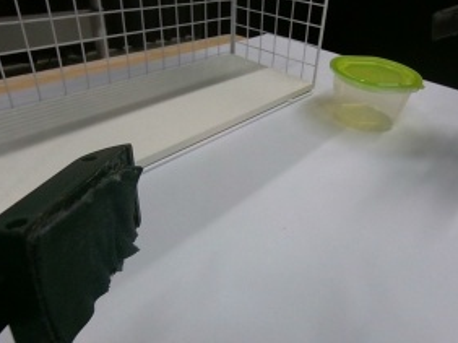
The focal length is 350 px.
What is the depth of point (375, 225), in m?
0.277
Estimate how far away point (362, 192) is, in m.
0.311
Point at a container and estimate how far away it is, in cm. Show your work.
Position in the image: (366, 90)
Edge pixels: (335, 93), (411, 93)
Apparent size = 411 − 335 = 76 px
Actual size ≈ 8.4 cm
Depth = focal length × actual size / apparent size = 350 × 8.4 / 76 = 38.7 cm
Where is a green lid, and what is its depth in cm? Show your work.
Position in the image: (392, 75)
Edge pixels: (333, 70), (422, 78)
Apparent size = √((422 − 333)² + (78 − 70)²) = 89 px
Actual size ≈ 10.6 cm
Depth = focal length × actual size / apparent size = 350 × 10.6 / 89 = 41.7 cm
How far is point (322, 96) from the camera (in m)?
0.485
